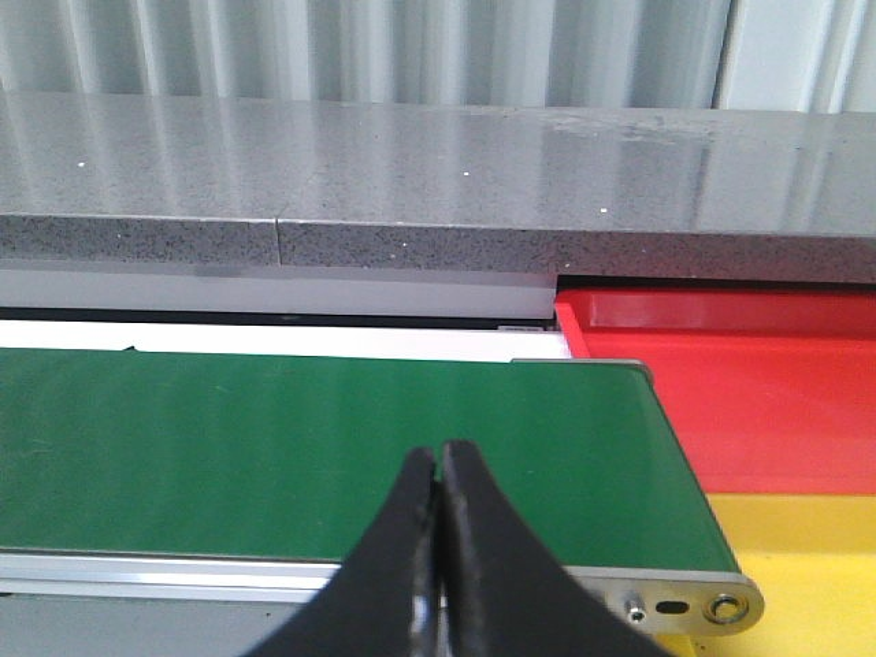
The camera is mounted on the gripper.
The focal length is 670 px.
### how much the gripper must go left-right, up-down and front-back for touching the yellow tray located at 808,546?
0.183 meters to the right, 0.155 meters down, 0.172 meters forward

### Do we move right or left to line up with the red tray located at 764,375?
right

### Report the depth value at the red tray located at 764,375.
0.489 meters

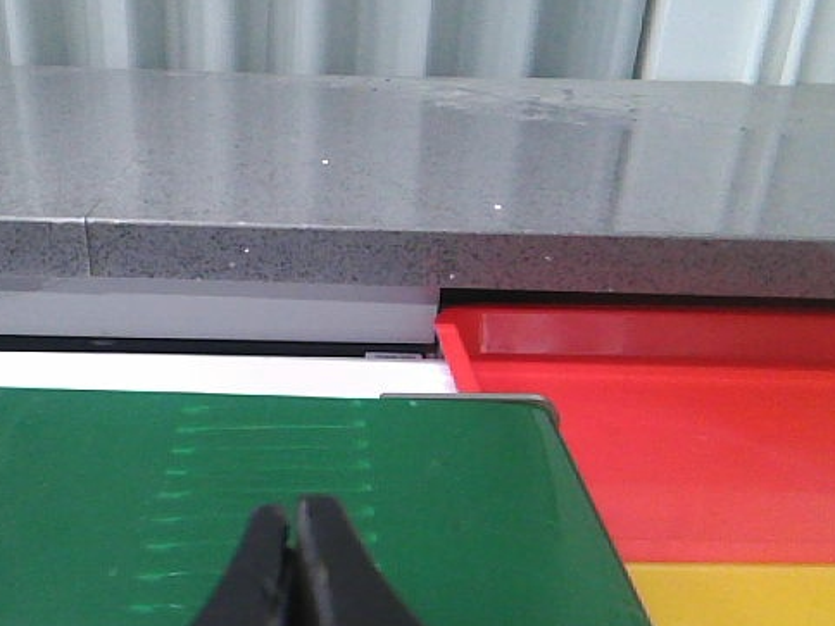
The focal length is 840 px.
### Do we move right or left to line up with the red tray located at 703,414?
right

### Report the depth value at the red tray located at 703,414.
0.491 meters

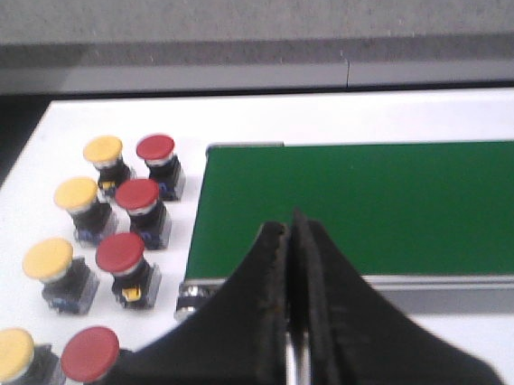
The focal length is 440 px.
### Do we move right or left to line up with the yellow button located at 77,192?
left

### Report the depth value at the yellow button located at 77,192.
0.410 meters

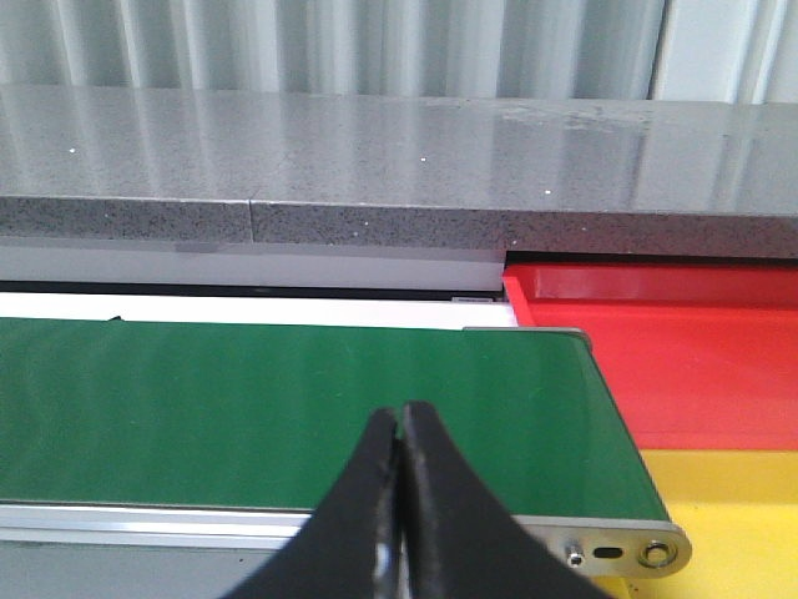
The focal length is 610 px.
### Do we move right or left to line up with the red tray located at 696,342?
right

### Report the depth value at the red tray located at 696,342.
0.491 meters

